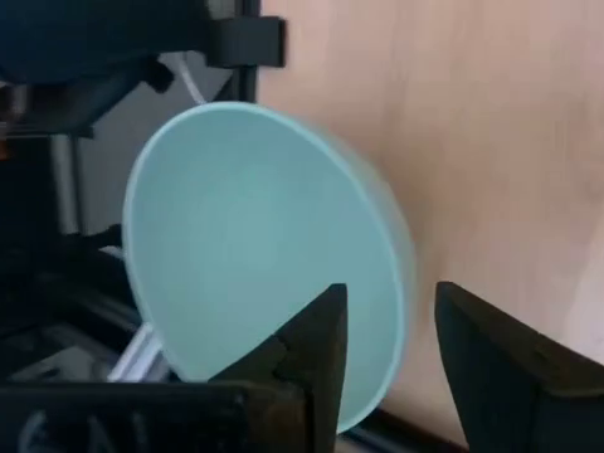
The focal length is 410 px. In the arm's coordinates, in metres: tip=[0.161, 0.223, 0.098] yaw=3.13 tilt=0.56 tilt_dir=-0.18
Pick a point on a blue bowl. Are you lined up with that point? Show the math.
Blue bowl: at (266, 220)
Where the gripper would land: (488, 219)
Gap right in the picture ~ -0.117 m
Gap up in the picture ~ -0.010 m
Picture right, in the arm's axes = (cos(yaw), sin(yaw)) = (cos(3.13), sin(3.13)) = (-1.000, 0.012)
Picture up, in the arm's axes = (-sin(yaw), cos(yaw)) = (-0.012, -1.000)
Move = gap right * picture right + gap up * picture up = -0.117 * (-1.000, 0.012) + (-0.010) * (-0.012, -1.000) = (0.117, 0.009) m
Target = tip + move = (0.161, 0.223) + (0.117, 0.009) = (0.278, 0.232) m
Distance to move = sqrt(0.117**2 + 0.009**2) = 0.117 m
Lined up (within 0.02 m)? 0.117 >= 0.02, so no
